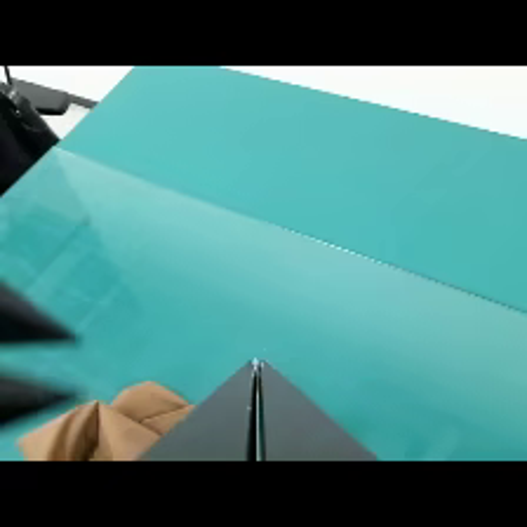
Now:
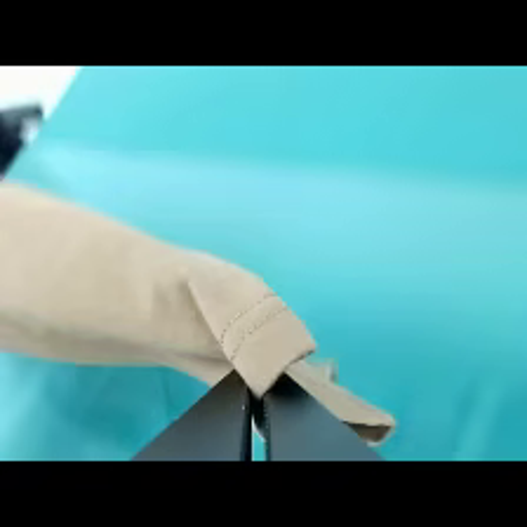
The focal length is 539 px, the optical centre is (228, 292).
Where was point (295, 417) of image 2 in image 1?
on the gripper
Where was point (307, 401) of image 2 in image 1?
on the gripper
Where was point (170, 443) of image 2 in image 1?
on the gripper
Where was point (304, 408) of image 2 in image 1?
on the gripper
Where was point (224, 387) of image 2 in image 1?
on the gripper
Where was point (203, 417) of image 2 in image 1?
on the gripper
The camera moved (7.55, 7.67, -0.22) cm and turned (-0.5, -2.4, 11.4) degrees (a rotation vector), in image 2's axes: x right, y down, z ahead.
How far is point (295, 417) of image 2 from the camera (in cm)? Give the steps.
Same point in image 1: it moves with the camera, so can't triangulate
Estimated depth ≈ 12.4 cm
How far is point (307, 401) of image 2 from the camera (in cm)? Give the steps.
Same point in image 1: it moves with the camera, so can't triangulate
Estimated depth ≈ 13.4 cm
